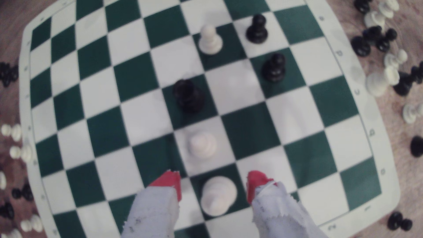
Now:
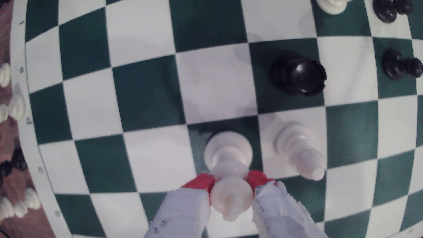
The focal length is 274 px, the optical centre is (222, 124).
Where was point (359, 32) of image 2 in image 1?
[238, 57]
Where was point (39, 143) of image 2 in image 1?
[42, 177]
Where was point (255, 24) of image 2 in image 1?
[163, 75]
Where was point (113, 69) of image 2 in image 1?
[87, 119]
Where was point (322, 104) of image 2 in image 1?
[217, 114]
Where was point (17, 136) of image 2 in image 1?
[26, 175]
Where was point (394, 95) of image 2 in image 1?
[280, 93]
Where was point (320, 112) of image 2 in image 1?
[216, 121]
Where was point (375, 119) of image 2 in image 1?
[266, 115]
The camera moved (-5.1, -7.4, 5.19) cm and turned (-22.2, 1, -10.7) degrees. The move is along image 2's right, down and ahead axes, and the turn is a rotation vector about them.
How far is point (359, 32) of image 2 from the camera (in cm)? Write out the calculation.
Match in image 1: (238, 57)
Lens distortion: too large to triangulate
Depth ≈ 12.5 cm
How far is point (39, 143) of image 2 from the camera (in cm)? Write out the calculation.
Match in image 1: (42, 177)
Lens distortion: too large to triangulate
Depth ≈ 14.6 cm
